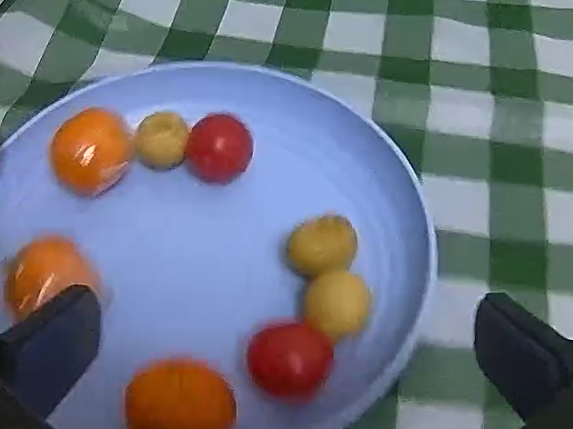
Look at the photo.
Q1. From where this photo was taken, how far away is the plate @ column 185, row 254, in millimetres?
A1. 279 millimetres

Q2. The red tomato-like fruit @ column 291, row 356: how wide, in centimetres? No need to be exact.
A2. 3 centimetres

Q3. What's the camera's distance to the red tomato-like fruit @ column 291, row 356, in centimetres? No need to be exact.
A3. 23 centimetres

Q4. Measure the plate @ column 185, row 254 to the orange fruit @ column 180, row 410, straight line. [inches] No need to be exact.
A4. 3 inches

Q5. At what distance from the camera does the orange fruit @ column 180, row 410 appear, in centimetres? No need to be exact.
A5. 21 centimetres

